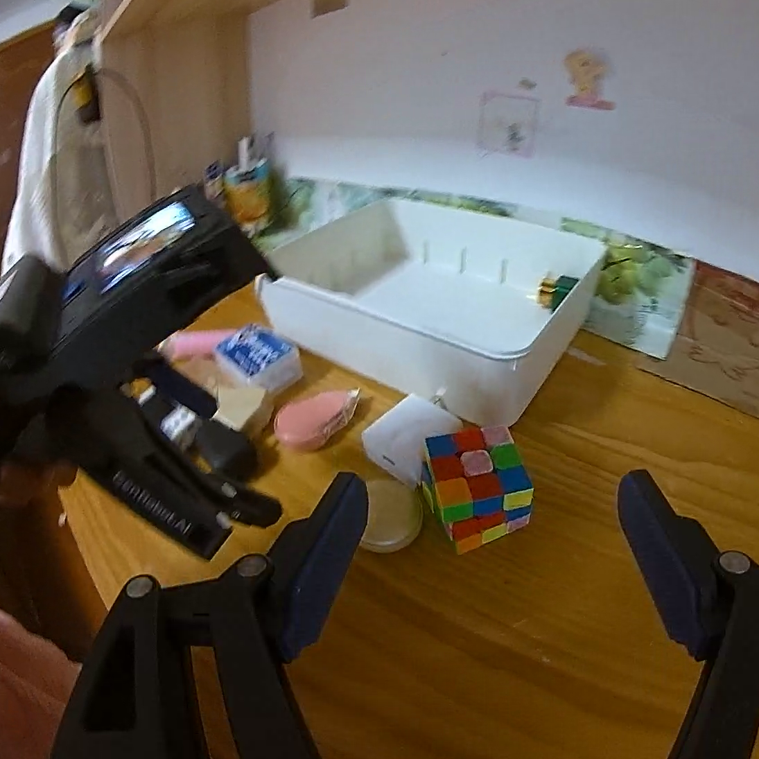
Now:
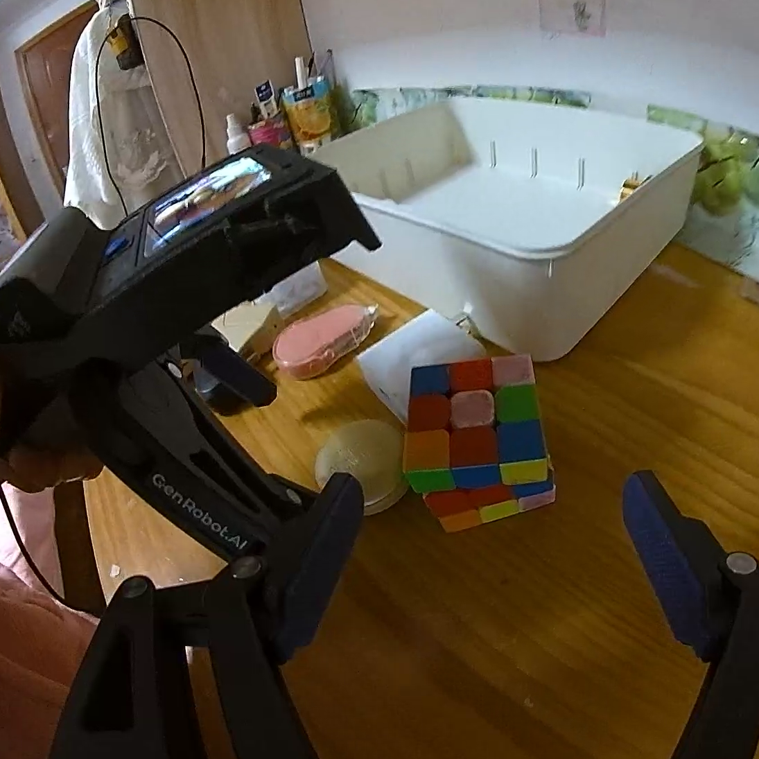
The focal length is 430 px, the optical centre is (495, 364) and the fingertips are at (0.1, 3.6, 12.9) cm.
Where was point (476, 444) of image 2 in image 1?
[485, 484]
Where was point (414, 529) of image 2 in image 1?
[431, 555]
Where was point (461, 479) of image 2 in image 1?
[477, 509]
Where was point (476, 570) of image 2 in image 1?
[484, 577]
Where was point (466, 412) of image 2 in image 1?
[473, 465]
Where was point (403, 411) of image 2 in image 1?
[409, 472]
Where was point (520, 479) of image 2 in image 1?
[515, 505]
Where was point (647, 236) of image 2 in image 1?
[568, 328]
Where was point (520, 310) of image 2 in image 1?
[487, 394]
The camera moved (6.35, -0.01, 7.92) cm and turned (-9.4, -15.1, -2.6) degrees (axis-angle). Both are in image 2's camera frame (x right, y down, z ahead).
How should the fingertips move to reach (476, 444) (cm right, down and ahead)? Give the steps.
Match in image 1: (485, 484)
Lens distortion: small
With the camera's turn undone = (485, 484) rotated by (9.4, 15.1, 2.6) degrees = (595, 415)
Parallax in x = 595 - 476 = 119 px
Pixels from centre = 595 - 495 = 100 px
Depth = (focal length * move right - pixels from centre * move ahead) / parallax = (430 * 6.35 - 100 * 7.92) / 119 = (2730.5 - 792) / 119 = 1938.5 / 119 = 16.3 cm
Right of the camera = (x - centre x) * depth / focal length = (476 - 495) * 16.3 / 430 = -0.7 cm
Down from the camera = (y - centre y) * depth / focal length = (444 - 364) * 16.3 / 430 = 3.0 cm
Offset = (right, down, depth) - fingertips = (-0.7, 3.0, 16.3) - (0.1, 3.6, 12.9) = (-0.8, -0.6, 3.4) cm
Between the fingers? no
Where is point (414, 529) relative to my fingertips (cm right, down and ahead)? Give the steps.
Match in image 1: (431, 555)
Lens distortion: significant, but it mostly cancels in the depth
With the camera's turn undone = (431, 555) rotated by (9.4, 15.1, 2.6) degrees = (539, 474)
Parallax in x = 539 - 414 = 125 px
Pixels from centre = 539 - 495 = 44 px
Depth = (focal length * move right - pixels from centre * move ahead) / parallax = (430 * 6.35 - 44 * 7.92) / 125 = (2730.5 - 348.48) / 125 = 2382.02 / 125 = 19.1 cm
Right of the camera ≈ -3.8 cm
Down from the camera ≈ 7.8 cm
Offset = (right, down, depth) - fingertips = (-3.8, 7.8, 19.1) - (0.1, 3.6, 12.9) = (-3.9, 4.2, 6.2) cm
Between the fingers? no
